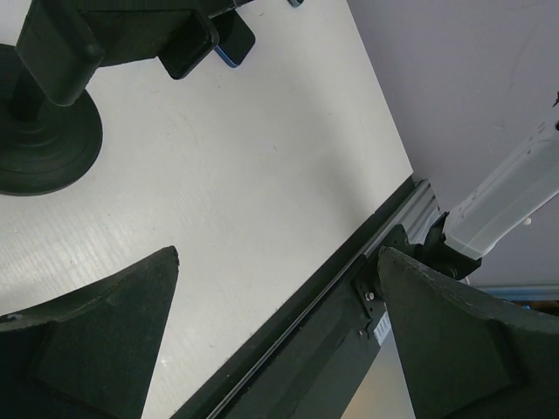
(1) Camera distance of the spot at pixel (492, 223), in cm? Round it. Answer in JSON.
Solution: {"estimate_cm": 39}
(2) depth from camera for the spot at pixel (468, 357)
Answer in cm. Round it. Answer in JSON.
Solution: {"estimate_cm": 8}
(3) Range to the spot at pixel (222, 259), in cm? Round it. Answer in JSON.
Solution: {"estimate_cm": 36}
